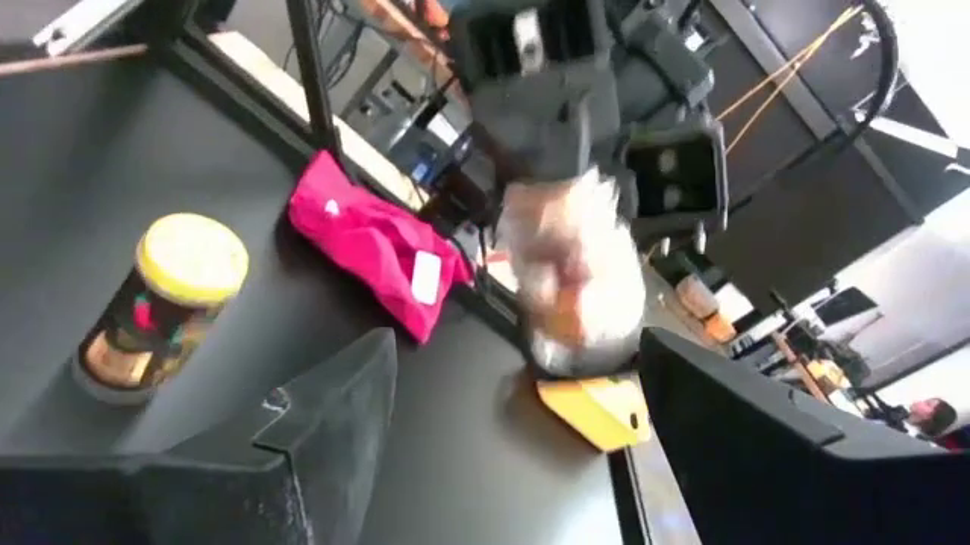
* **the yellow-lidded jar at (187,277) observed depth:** 0.237 meters
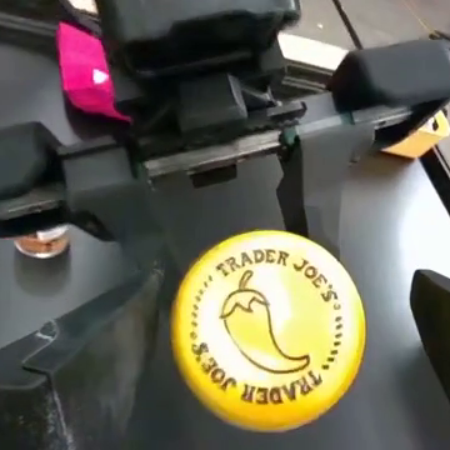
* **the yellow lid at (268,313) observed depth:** 0.089 meters
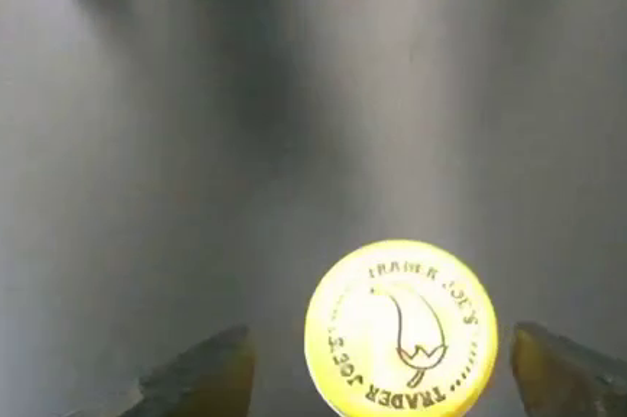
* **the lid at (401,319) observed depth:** 0.117 meters
